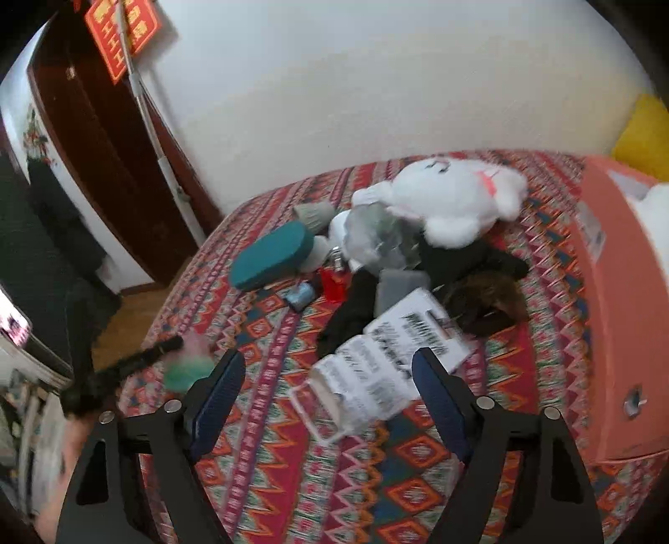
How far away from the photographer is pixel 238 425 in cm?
24.0

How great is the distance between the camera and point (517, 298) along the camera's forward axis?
0.193m

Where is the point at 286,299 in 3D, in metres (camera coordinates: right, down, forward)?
(-0.054, 0.021, 0.325)

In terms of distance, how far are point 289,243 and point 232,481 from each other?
0.303 metres

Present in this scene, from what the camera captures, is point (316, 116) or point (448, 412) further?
point (316, 116)

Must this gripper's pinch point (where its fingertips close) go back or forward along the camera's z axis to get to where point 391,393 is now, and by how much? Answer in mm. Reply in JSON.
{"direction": "forward", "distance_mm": 78}

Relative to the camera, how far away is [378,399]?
208mm

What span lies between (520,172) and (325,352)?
0.477 meters

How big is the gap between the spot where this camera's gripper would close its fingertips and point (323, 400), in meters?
0.118

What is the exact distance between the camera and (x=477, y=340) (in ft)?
0.700

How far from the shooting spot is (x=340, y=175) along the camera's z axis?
572 millimetres

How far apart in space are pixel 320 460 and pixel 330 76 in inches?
27.75

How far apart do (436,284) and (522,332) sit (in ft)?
0.345

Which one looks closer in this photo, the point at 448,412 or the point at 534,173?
the point at 448,412

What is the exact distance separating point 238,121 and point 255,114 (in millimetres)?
62

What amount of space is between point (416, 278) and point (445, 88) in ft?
1.647

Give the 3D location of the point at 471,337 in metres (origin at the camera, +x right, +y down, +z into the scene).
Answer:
(0.139, 0.053, 0.217)

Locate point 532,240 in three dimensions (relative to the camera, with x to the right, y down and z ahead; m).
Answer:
(0.269, -0.056, 0.255)

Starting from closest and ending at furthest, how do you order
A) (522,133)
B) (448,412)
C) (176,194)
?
(448,412) → (522,133) → (176,194)

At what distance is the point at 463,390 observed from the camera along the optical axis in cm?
7.5

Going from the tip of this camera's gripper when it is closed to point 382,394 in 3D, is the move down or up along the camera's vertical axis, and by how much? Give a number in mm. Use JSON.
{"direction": "down", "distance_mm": 62}

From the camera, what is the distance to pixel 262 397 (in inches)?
10.10

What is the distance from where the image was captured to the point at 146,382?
0.338 metres

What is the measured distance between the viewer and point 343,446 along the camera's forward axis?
7.68 inches

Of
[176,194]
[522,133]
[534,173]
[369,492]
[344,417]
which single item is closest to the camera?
[369,492]

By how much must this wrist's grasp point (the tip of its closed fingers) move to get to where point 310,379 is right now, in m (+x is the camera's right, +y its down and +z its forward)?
(-0.019, 0.056, 0.105)

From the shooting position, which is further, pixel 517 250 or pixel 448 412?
pixel 517 250
